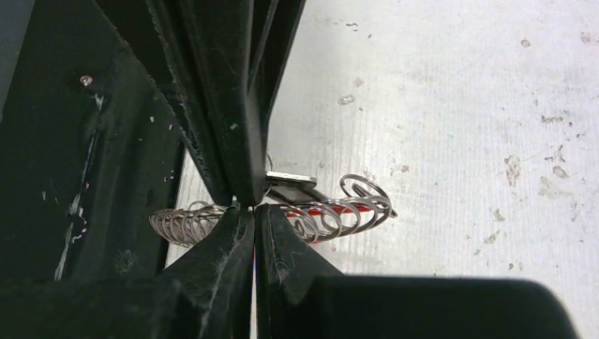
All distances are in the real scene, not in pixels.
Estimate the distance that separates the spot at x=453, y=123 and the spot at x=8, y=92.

around 32.2 cm

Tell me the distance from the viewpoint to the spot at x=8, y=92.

around 27.6 cm

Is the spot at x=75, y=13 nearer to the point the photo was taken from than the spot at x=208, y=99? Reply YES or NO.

NO

